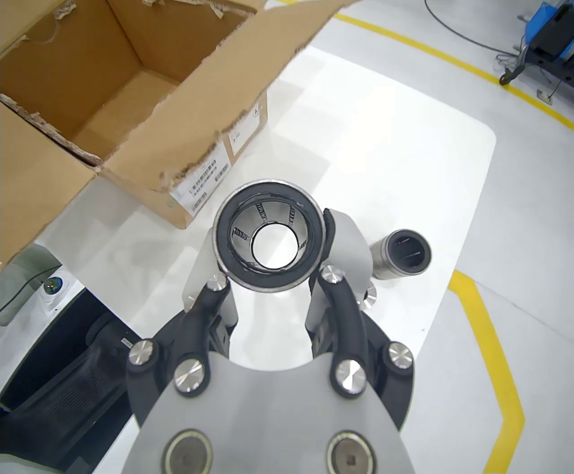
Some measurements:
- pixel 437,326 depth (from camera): 77.0 centimetres
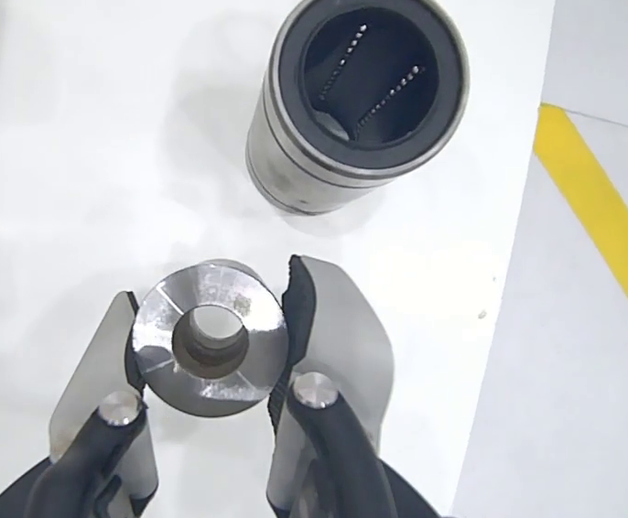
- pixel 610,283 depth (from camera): 88.7 centimetres
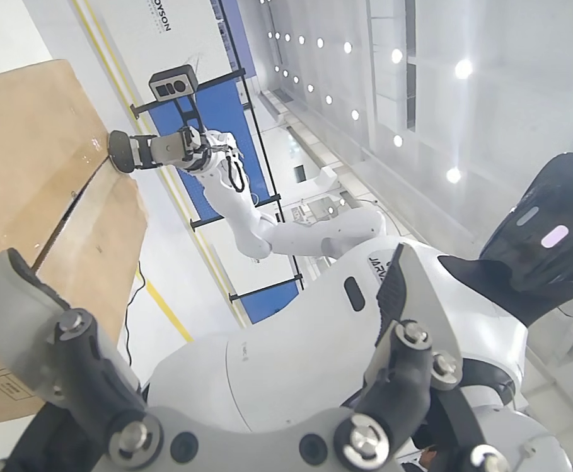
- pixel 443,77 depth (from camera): 472.2 centimetres
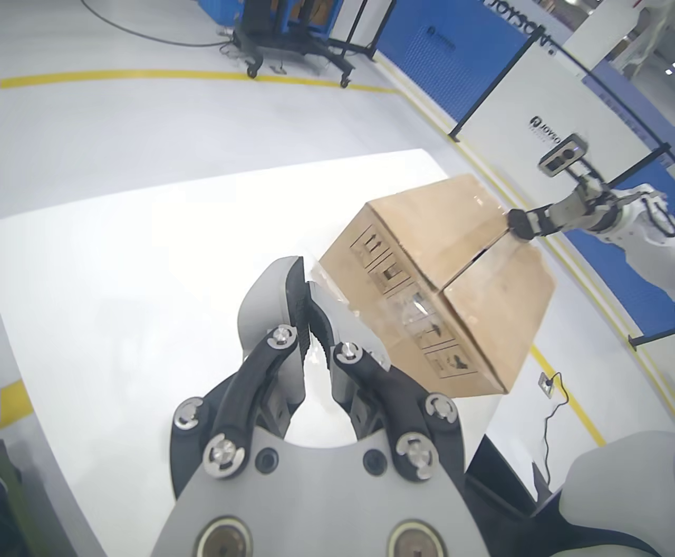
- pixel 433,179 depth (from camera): 73.3 centimetres
